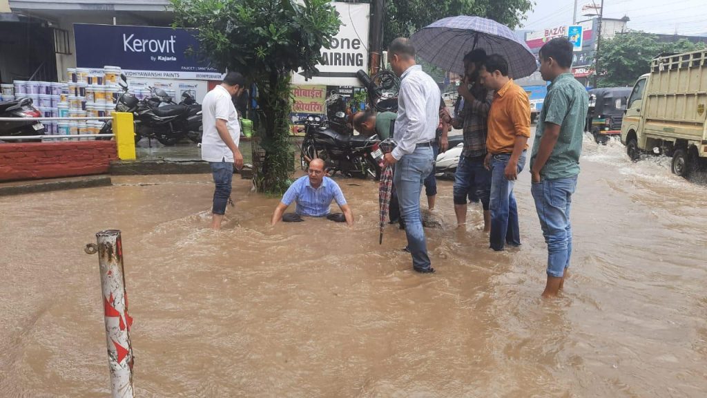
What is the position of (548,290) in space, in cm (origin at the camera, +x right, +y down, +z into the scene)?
(146, 69, 400)

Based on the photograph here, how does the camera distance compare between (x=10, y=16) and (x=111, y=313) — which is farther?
(x=10, y=16)

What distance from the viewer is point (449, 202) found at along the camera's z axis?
7984mm

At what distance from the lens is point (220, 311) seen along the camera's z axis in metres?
3.70

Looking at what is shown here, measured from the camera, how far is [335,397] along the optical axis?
2699 millimetres

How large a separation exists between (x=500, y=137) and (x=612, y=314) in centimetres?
180

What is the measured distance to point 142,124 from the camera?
36.2 ft

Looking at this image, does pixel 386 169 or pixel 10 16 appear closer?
pixel 386 169

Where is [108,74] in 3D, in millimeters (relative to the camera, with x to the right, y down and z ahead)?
(-4940, -2508, 10734)

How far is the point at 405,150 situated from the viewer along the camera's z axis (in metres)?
4.18

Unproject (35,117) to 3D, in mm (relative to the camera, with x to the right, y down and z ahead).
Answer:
(-5556, -1430, 9320)

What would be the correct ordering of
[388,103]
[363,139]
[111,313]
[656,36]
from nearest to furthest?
1. [111,313]
2. [363,139]
3. [388,103]
4. [656,36]

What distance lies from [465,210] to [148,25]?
1153 cm

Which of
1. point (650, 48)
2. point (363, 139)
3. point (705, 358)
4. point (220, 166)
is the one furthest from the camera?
point (650, 48)

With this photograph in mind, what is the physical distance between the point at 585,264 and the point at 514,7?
15298 millimetres

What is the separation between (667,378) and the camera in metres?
2.89

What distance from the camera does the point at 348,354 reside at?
10.3 feet

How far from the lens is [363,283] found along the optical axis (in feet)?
14.2

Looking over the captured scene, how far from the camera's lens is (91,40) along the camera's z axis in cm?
1291

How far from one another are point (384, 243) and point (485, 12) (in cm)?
1422

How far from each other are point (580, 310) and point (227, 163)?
3642 mm

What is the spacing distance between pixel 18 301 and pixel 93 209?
10.6 ft

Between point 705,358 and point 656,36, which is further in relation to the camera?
point 656,36
